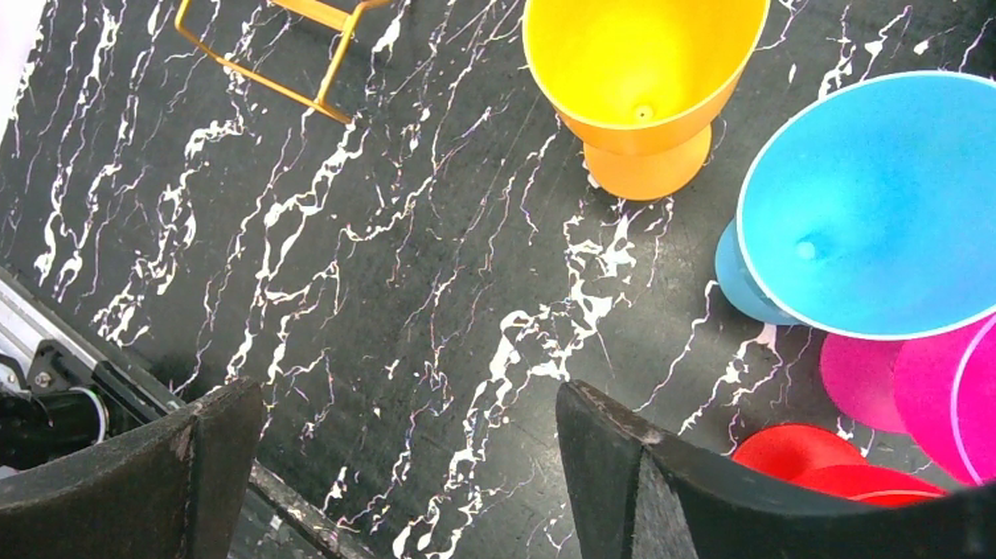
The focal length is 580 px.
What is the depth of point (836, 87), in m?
0.318
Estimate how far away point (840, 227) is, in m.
0.263
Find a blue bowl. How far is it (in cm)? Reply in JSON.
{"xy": [865, 221], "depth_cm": 25.1}
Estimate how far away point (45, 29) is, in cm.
56.4
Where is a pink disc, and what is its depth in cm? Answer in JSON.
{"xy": [857, 360], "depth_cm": 31.2}
